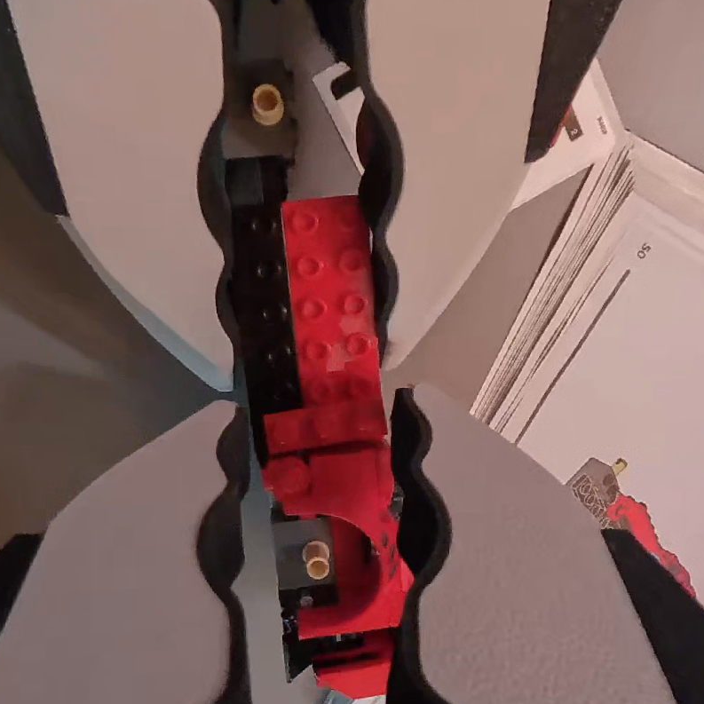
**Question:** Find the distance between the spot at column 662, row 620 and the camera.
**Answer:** Roughly 0.078 m.

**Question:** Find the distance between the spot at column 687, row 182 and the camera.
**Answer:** Roughly 0.207 m.

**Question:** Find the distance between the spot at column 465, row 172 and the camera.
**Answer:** Roughly 0.124 m.

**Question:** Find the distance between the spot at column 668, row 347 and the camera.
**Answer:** Roughly 0.214 m.

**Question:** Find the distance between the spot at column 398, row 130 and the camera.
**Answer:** Roughly 0.117 m.

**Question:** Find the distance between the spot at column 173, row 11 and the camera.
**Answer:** Roughly 0.100 m.

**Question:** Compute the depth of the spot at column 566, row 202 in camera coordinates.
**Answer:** Roughly 0.205 m.

